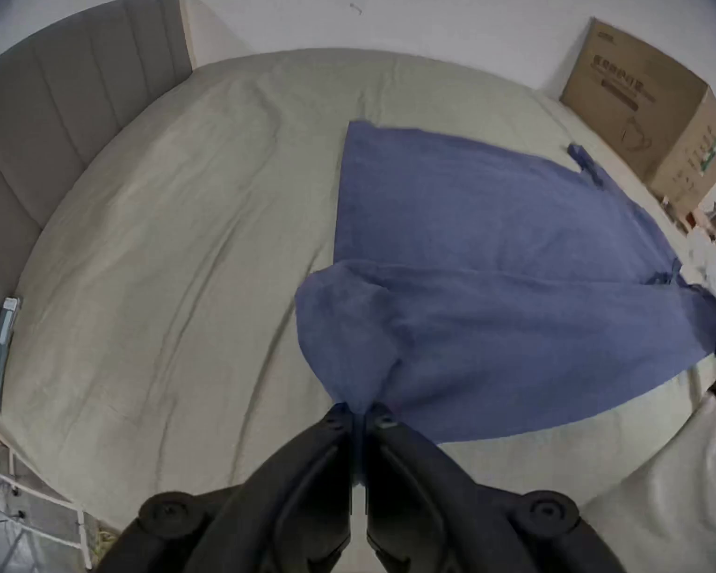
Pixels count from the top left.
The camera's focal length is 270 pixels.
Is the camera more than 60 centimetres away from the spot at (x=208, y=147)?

Nope

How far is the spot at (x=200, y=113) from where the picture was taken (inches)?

14.3

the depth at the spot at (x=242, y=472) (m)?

0.128

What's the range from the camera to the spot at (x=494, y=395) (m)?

0.169

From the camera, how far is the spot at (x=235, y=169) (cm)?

26.9

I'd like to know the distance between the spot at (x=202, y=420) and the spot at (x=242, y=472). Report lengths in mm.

43

